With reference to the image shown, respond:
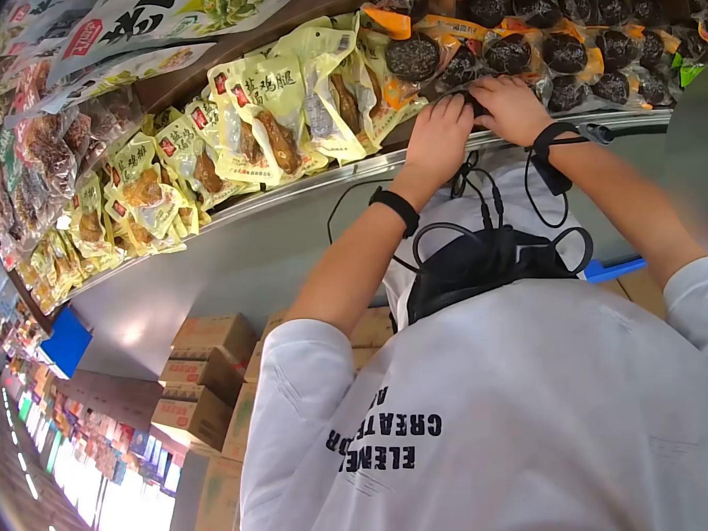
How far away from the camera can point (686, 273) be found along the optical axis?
0.146 metres

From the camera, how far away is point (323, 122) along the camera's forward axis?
0.433 m

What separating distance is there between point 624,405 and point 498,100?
400 mm

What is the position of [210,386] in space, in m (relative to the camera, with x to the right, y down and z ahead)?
(-0.811, 0.647, 1.530)

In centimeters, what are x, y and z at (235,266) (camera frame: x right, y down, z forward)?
(-77.2, 0.9, 196.5)

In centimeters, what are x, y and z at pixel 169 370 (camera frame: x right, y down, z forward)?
(-125.2, 67.3, 176.0)

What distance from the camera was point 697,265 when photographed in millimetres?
136

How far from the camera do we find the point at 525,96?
0.348 meters

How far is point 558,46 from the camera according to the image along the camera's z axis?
0.334 m

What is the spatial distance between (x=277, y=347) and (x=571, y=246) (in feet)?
1.508

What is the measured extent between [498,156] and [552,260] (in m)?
0.422

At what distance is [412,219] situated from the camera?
39.7cm

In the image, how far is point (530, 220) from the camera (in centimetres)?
44.6

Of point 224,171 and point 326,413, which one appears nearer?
point 326,413

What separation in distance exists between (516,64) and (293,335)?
497mm

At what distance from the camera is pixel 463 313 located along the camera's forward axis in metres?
0.259

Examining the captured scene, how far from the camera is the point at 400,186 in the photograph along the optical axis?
0.399 m

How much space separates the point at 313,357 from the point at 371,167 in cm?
36.2

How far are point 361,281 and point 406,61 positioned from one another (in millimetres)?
323
